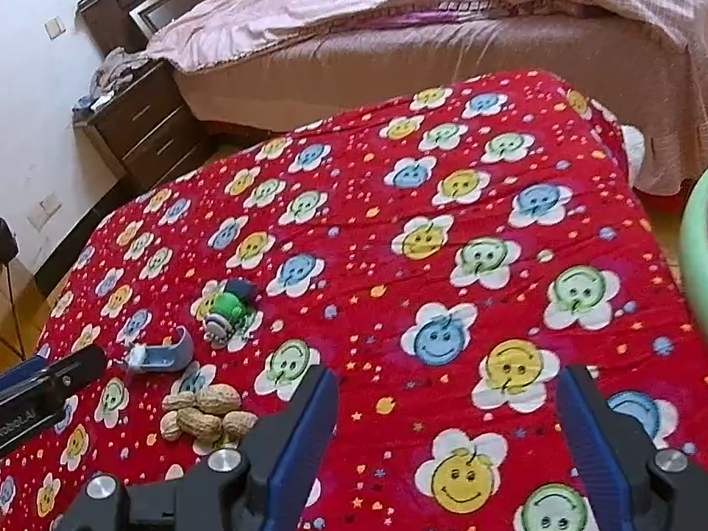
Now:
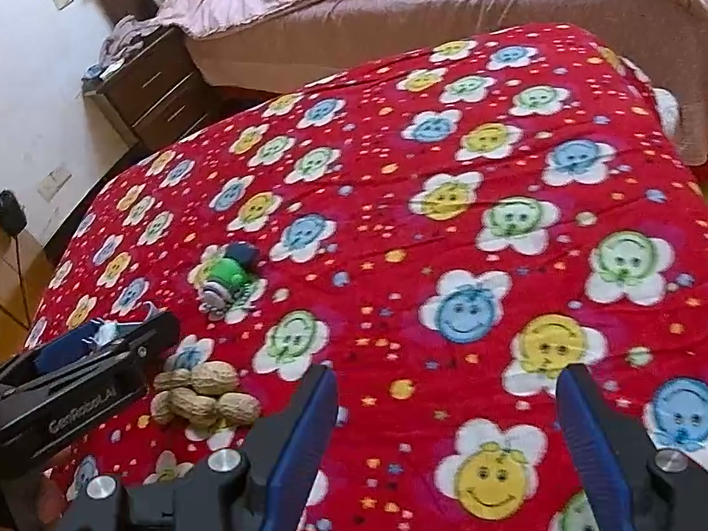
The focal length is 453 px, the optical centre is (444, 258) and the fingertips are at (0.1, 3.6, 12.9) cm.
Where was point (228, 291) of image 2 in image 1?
[229, 322]
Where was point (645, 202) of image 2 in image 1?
[597, 239]
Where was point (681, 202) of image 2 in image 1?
[631, 238]
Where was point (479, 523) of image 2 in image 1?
[452, 516]
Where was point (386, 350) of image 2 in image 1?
[371, 373]
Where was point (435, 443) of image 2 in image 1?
[413, 451]
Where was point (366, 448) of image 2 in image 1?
[355, 456]
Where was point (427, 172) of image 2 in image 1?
[406, 215]
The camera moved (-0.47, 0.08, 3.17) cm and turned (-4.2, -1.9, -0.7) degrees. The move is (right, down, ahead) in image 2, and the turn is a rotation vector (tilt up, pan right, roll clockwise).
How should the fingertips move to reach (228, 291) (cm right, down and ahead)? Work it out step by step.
Match in image 1: (229, 322)
Lens distortion: too large to triangulate
Depth ≈ 23.8 cm
Right of the camera ≈ -12.4 cm
Down from the camera ≈ 1.9 cm
From the fingertips = (right, down, depth) - fingertips = (-12.4, 1.9, 23.8) - (0.1, 3.6, 12.9) = (-12.5, -1.7, 10.9) cm
Between the fingers? no
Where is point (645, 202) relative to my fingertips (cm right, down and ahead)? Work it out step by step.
Match in image 1: (597, 239)
Lens distortion: too large to triangulate
Depth ≈ 20.0 cm
Right of the camera ≈ 9.6 cm
Down from the camera ≈ -2.7 cm
From the fingertips = (right, down, depth) - fingertips = (9.6, -2.7, 20.0) - (0.1, 3.6, 12.9) = (9.5, -6.3, 7.1) cm
Between the fingers? no
